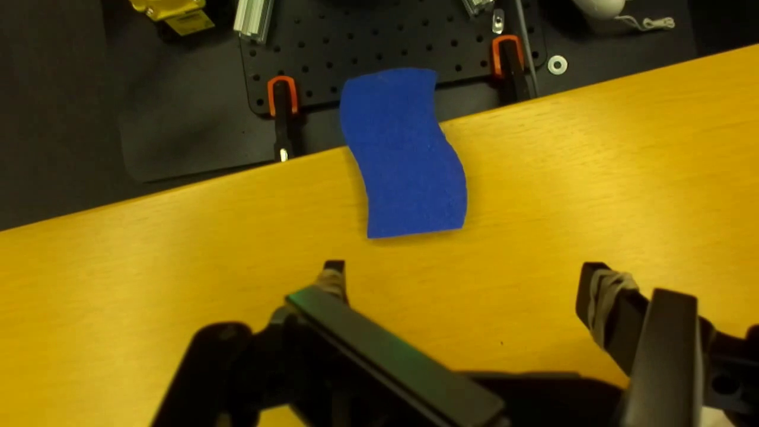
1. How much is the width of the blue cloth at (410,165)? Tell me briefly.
Something like 2.4 in.
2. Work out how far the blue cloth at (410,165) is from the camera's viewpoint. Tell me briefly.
Somewhere near 11.2 in.
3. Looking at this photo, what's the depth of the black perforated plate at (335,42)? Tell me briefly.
The black perforated plate at (335,42) sits about 17.6 in away.
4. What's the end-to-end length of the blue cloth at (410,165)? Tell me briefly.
I'd guess 4.5 in.
